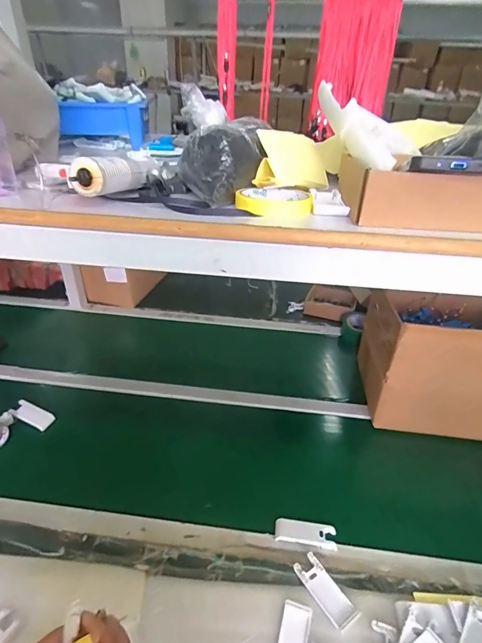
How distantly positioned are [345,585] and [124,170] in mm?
676

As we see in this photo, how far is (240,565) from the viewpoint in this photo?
606 millimetres

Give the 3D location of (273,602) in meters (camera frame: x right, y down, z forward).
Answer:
(0.048, 0.419, 0.563)

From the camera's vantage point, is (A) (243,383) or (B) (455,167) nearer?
(B) (455,167)

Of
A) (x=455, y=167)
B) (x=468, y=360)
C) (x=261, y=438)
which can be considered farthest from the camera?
(x=261, y=438)

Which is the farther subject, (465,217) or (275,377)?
(275,377)

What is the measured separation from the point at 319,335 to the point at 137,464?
2.153 ft

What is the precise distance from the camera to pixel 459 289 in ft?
1.26

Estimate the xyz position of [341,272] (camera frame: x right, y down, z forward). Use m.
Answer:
(0.103, -0.050, 0.387)

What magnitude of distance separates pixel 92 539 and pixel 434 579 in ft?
1.84

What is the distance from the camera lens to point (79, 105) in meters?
0.74

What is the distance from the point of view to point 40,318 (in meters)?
1.23

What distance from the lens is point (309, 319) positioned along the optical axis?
4.108 feet

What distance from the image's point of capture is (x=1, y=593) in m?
0.56

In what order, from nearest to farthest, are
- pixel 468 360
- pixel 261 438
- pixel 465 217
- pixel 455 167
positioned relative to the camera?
pixel 455 167, pixel 465 217, pixel 468 360, pixel 261 438

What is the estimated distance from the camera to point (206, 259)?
15.58 inches

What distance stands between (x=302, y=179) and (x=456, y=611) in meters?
0.65

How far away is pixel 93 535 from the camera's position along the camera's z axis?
639 mm

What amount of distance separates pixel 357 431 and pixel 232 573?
0.42 metres

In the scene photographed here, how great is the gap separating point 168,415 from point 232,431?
15.7 centimetres

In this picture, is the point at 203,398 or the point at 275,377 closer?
the point at 203,398

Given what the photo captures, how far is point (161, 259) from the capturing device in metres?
0.40

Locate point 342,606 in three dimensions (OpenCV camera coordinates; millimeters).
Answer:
(150, 420, 555)
